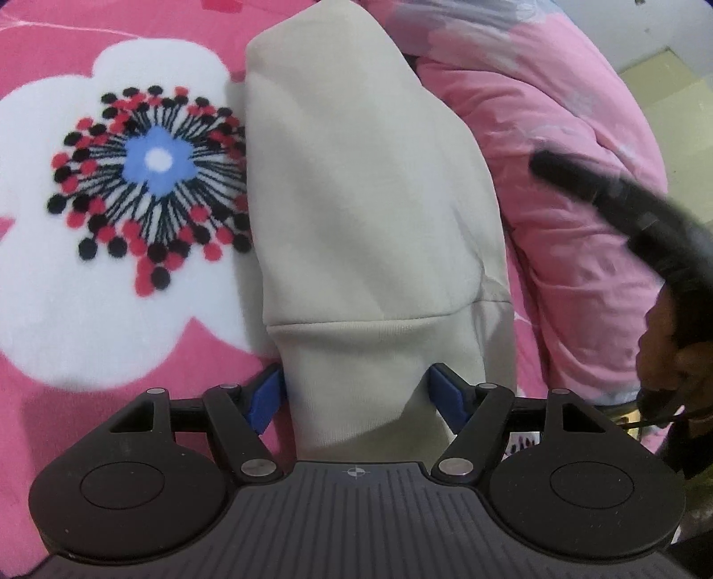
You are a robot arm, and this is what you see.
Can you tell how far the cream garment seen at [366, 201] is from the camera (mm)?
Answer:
It's about 139 millimetres away.
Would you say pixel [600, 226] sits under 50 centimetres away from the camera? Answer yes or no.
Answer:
yes
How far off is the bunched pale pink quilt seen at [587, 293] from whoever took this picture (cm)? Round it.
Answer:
31 centimetres.
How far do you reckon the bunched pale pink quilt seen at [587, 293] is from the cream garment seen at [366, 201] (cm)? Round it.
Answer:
Roughly 31 centimetres.
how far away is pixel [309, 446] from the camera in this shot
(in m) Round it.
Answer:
I'd estimate 0.13 metres.
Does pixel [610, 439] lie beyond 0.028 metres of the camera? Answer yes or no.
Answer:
yes
